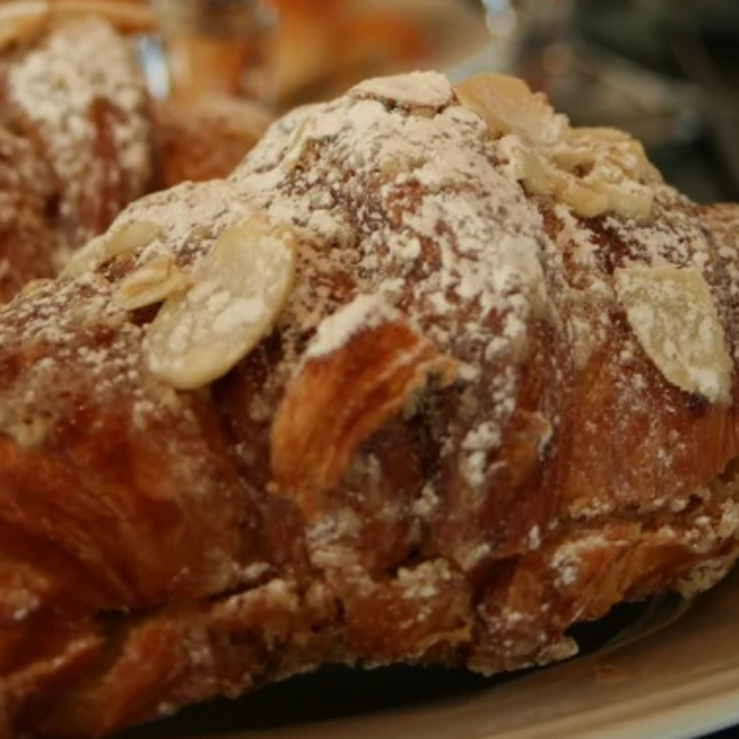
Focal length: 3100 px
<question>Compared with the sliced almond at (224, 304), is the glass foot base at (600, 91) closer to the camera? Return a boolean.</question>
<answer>false</answer>
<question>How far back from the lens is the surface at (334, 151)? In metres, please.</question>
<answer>approx. 0.341 metres</answer>
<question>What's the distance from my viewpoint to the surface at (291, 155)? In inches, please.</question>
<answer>approx. 13.5 inches</answer>
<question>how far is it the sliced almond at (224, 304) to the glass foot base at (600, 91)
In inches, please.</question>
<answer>approx. 11.4 inches</answer>
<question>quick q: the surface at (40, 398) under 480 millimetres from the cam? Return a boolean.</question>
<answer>true</answer>
